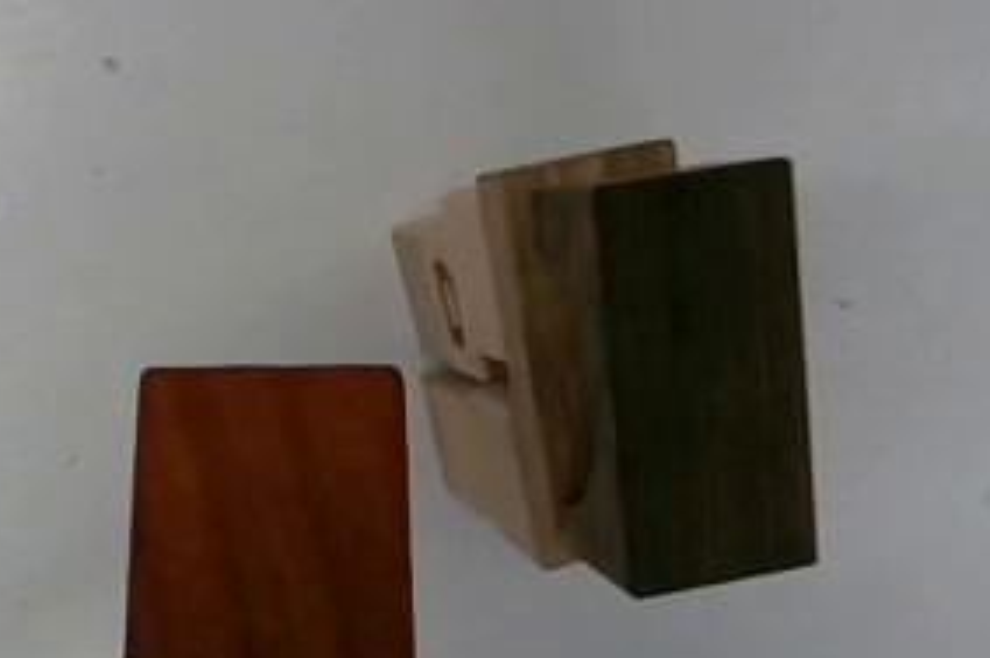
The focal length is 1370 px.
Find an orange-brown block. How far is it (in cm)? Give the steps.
Pixel: (267, 547)
Edge pixels: (127, 593), (411, 593)
Apparent size = 411 − 127 = 284 px
Real size ≈ 2.9 cm
Depth = focal length × real size ÷ apparent size = 1370 × 2.9 ÷ 284 = 14.0 cm
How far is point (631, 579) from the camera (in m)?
0.20
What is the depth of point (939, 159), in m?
0.33
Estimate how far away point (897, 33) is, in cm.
32.4
